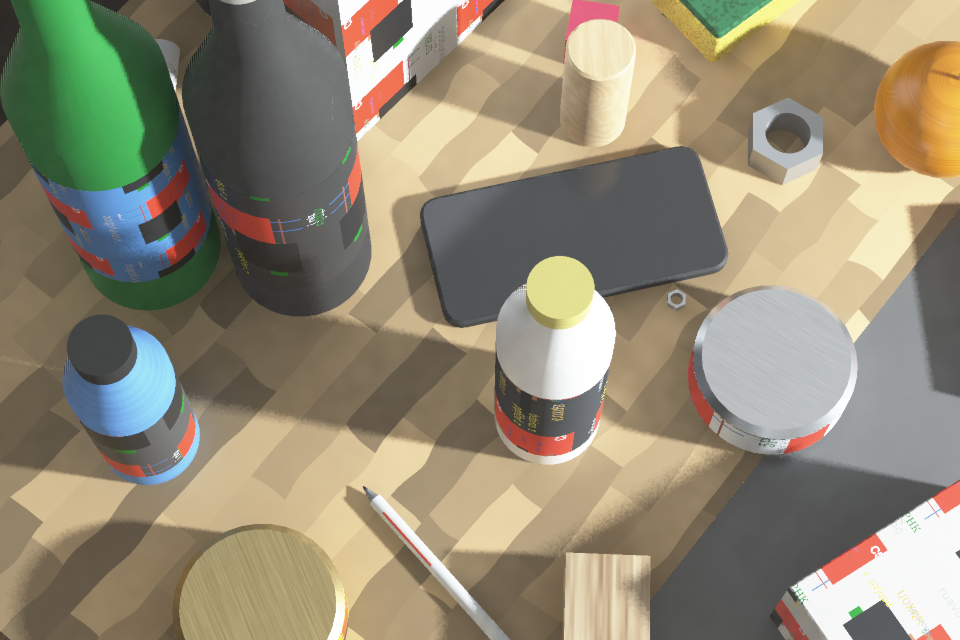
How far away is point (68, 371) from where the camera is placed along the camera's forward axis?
2.852 feet

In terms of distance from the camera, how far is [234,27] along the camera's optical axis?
0.757m

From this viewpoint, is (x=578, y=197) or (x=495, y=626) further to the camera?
(x=578, y=197)

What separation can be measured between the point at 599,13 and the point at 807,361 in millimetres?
234

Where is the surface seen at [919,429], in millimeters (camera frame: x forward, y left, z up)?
(973, -232, -58)

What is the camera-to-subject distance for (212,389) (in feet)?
3.216

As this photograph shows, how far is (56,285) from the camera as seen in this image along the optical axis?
1.002 meters

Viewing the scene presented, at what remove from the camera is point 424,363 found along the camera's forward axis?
985 millimetres

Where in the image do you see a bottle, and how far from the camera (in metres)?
(552, 362), 0.839 metres

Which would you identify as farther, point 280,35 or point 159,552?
point 159,552

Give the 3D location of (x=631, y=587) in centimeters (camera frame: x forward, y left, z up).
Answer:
(91.2, -7.5, -13.3)

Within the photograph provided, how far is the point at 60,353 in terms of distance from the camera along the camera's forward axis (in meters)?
0.988

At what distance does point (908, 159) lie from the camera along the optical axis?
39.05 inches

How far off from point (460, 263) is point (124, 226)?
0.631 feet

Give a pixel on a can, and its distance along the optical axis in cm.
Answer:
(772, 369), 94.7 cm

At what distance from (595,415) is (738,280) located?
0.437 feet

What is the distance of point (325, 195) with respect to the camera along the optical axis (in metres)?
0.873

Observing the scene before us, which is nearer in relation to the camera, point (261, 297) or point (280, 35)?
point (280, 35)

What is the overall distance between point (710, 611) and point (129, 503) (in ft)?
1.000
